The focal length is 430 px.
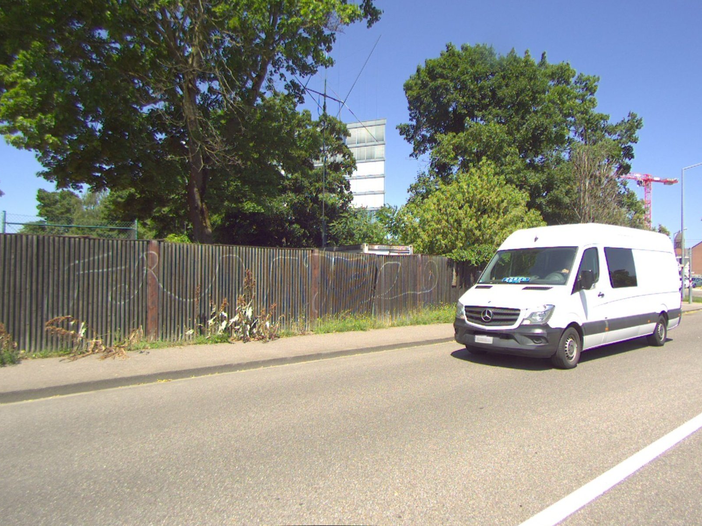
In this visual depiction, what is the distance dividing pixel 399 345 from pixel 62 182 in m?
13.3

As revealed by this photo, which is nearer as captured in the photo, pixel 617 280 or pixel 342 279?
pixel 617 280

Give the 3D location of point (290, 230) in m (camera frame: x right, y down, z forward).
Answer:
(-4.13, -2.14, 29.28)

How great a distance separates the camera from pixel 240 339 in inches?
362

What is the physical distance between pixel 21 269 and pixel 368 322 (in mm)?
7847

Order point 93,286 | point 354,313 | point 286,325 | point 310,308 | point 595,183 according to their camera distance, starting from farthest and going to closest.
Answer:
point 595,183 → point 354,313 → point 310,308 → point 286,325 → point 93,286

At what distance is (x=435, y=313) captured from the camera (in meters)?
13.6

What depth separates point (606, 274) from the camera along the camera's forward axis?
28.1ft

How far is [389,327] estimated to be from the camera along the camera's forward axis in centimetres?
1152

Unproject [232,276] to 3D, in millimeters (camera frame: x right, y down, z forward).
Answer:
(-2708, 300, 9747)

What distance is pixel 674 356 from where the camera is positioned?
8571mm

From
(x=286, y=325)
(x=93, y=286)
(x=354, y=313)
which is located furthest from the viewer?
(x=354, y=313)

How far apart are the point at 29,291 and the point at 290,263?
17.6ft

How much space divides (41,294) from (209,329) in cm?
310

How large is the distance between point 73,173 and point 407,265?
37.0 ft

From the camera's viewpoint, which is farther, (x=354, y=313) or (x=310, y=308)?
(x=354, y=313)

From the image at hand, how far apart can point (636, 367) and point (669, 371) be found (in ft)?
1.48

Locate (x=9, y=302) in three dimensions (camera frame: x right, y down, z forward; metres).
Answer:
(-5.86, 0.65, 7.12)

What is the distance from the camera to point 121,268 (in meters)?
8.27

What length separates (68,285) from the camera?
768 centimetres

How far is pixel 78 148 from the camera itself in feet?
45.6

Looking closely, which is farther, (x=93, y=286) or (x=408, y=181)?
(x=408, y=181)

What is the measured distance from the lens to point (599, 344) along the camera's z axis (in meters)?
9.61
